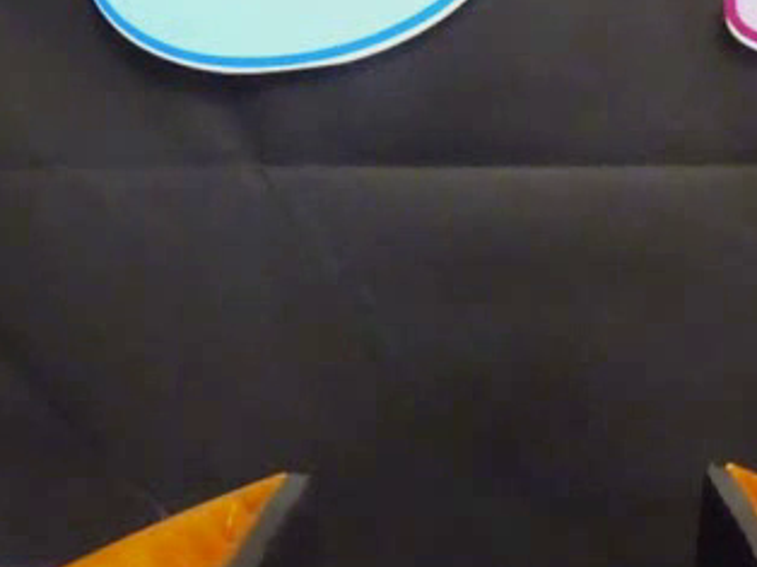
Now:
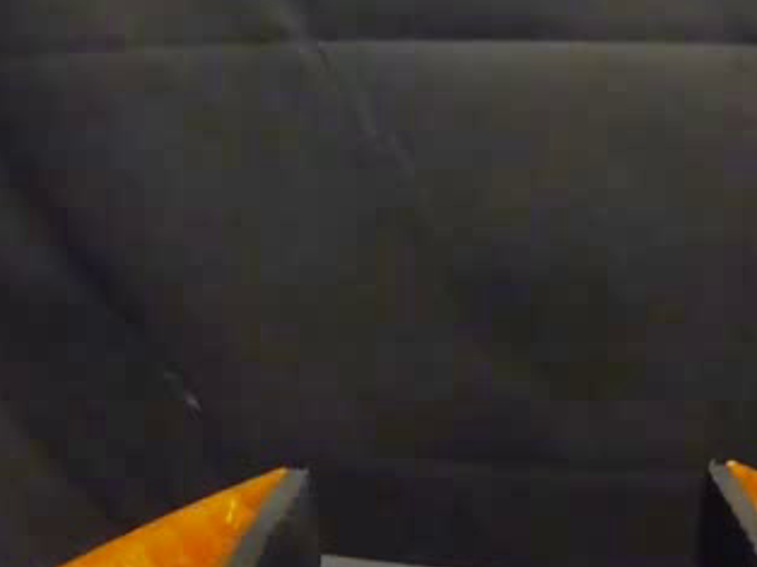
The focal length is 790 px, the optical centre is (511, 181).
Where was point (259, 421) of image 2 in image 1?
hidden
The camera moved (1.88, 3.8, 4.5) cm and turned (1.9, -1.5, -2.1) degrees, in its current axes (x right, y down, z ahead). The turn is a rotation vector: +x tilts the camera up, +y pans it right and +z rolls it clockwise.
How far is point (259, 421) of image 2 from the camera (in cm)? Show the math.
Same point in image 1: hidden, so can't triangulate
Estimated depth ≈ 47.9 cm
